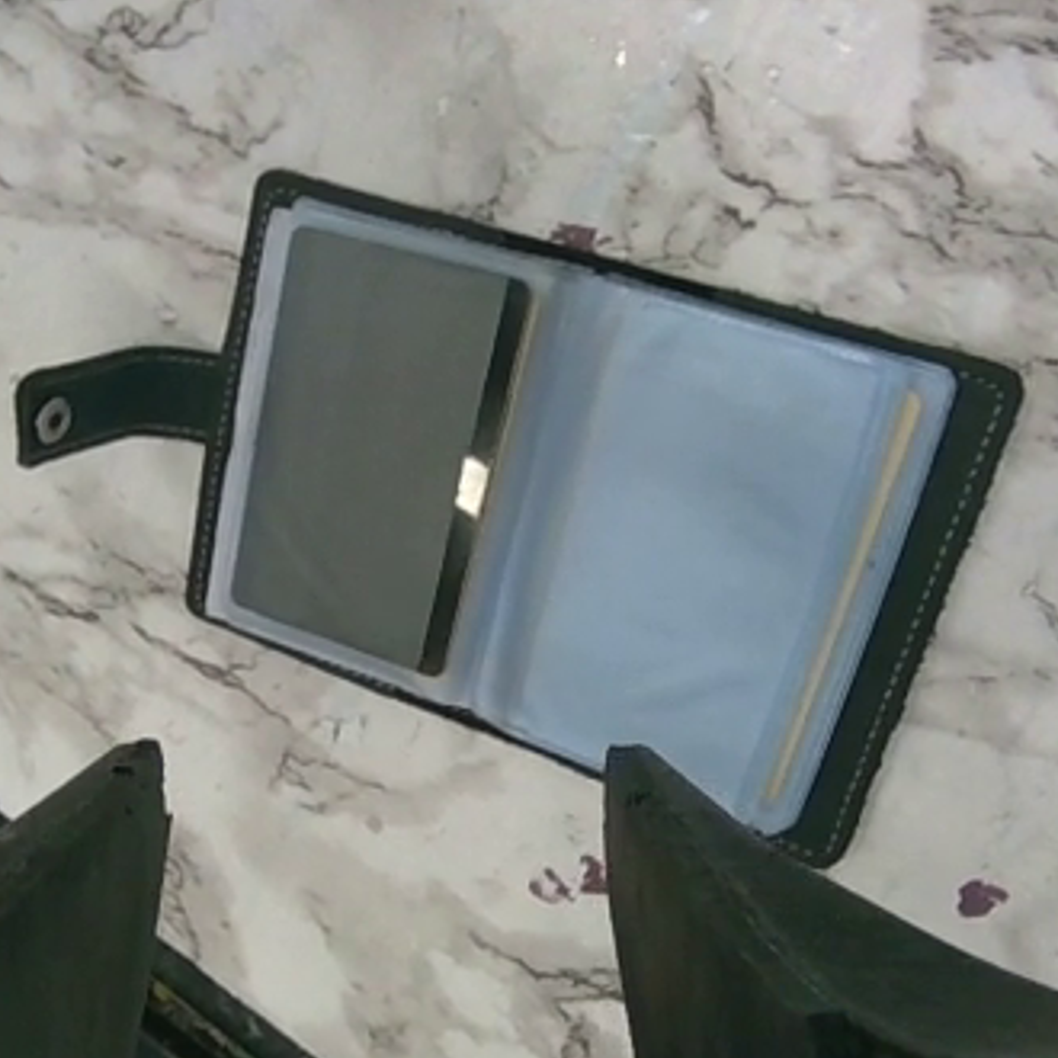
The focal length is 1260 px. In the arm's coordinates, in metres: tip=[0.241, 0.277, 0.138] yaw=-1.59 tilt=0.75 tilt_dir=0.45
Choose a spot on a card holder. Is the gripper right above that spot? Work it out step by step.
Card holder: at (581, 501)
Where the gripper would land: (624, 589)
Gap right in the image ≈ -0.009 m
Gap up in the image ≈ 0.017 m
Image right, in the arm's axes = (cos(yaw), sin(yaw)) = (cos(-1.59), sin(-1.59)) = (-0.019, -1.000)
Image up, in the arm's axes = (-sin(yaw), cos(yaw)) = (1.000, -0.019)
Move = gap right × image right + gap up × image up = -0.009 × (-0.019, -1.000) + 0.017 × (1.000, -0.019) = (0.017, 0.009) m
New position = tip + move = (0.241, 0.277) + (0.017, 0.009) = (0.258, 0.286) m
Distance to move = √(0.017² + 0.009²) = 0.019 m
Lined up (within 0.02 m)? 0.019 < 0.02, so yes
